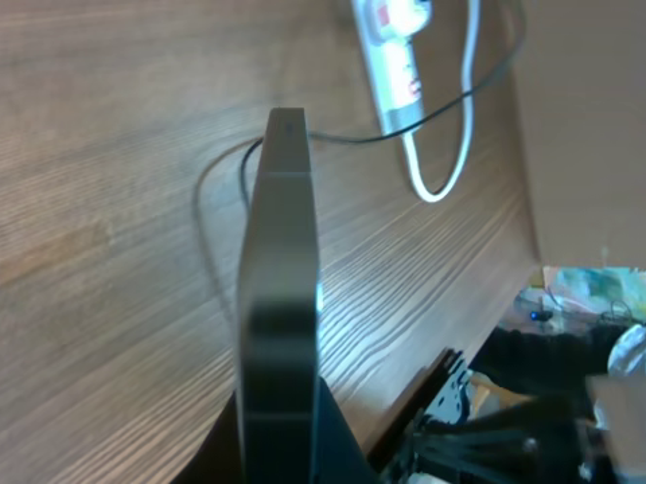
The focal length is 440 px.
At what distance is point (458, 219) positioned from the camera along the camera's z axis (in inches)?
25.72

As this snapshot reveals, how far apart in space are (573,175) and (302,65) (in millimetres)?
600

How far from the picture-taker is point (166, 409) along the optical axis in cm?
31.6

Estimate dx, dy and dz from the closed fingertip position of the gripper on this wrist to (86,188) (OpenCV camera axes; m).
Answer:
(-0.146, -0.069, 0.178)

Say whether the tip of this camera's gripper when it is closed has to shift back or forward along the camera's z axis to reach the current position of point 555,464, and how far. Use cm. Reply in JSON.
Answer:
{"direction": "forward", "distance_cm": 13.7}

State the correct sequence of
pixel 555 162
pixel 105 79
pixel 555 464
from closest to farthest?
pixel 555 464 → pixel 105 79 → pixel 555 162

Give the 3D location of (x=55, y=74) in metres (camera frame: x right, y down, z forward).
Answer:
(-0.168, -0.105, 0.259)

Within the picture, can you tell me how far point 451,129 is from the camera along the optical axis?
2.088 ft

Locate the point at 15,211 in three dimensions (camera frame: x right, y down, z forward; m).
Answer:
(-0.183, -0.018, 0.243)

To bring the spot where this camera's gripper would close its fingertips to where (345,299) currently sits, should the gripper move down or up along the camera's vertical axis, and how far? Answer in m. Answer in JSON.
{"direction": "down", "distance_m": 0.027}

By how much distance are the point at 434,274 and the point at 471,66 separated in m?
0.327

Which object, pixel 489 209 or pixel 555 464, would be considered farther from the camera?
pixel 489 209

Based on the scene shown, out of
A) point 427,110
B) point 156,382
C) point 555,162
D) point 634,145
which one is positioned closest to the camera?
point 156,382

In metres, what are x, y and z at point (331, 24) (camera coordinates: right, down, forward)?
(0.008, -0.223, 0.450)

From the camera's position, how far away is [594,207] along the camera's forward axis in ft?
2.646

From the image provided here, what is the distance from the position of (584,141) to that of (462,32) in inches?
11.53

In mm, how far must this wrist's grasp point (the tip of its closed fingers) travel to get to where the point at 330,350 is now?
366

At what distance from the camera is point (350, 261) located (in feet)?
1.557

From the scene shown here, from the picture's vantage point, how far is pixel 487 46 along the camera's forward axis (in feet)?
2.361

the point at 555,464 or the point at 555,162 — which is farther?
the point at 555,162

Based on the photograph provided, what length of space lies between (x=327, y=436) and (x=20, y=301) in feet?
0.838

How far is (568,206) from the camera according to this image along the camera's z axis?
0.833 meters

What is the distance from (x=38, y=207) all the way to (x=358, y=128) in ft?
1.082

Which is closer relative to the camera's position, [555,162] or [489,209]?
[489,209]

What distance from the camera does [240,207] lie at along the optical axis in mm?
365

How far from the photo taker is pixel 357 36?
0.479 metres

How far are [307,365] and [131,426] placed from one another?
0.298 meters
